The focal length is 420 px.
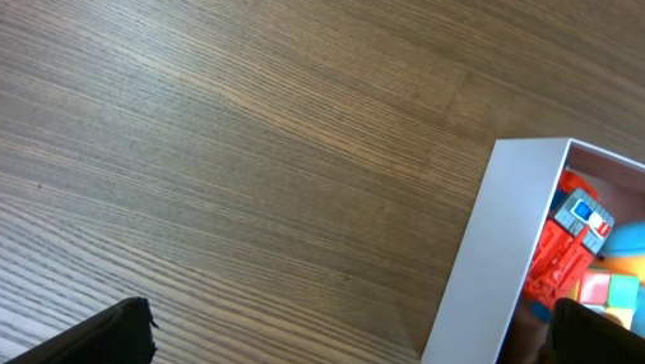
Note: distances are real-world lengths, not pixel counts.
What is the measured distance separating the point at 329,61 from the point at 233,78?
72 mm

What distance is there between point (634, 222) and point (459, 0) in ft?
0.73

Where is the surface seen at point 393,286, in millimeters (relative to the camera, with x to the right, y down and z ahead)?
(56, 83, 326)

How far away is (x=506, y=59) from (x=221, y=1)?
224mm

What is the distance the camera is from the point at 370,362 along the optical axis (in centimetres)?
33.0

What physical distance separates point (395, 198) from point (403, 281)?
67mm

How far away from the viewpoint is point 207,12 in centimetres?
30.3

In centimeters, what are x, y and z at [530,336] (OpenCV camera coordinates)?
(17.3, 12.8, 33.3)

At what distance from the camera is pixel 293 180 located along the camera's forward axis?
31.5cm

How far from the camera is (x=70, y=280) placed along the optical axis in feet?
1.02

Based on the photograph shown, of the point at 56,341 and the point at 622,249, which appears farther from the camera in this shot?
the point at 622,249

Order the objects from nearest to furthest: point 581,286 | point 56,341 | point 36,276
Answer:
point 56,341
point 581,286
point 36,276

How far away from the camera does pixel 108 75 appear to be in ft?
0.99

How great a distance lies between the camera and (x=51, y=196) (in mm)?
306

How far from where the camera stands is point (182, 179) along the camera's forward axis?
31.0cm

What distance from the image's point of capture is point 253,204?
1.033ft

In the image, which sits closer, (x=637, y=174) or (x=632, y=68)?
(x=637, y=174)

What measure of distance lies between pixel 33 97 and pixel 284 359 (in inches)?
10.31

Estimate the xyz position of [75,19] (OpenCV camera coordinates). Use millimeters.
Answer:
(-172, -114, 298)

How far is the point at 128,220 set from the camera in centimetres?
31.0

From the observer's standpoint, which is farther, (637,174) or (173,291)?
(173,291)

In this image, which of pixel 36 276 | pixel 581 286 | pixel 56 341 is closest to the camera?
pixel 56 341

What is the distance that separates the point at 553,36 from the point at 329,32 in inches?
7.22
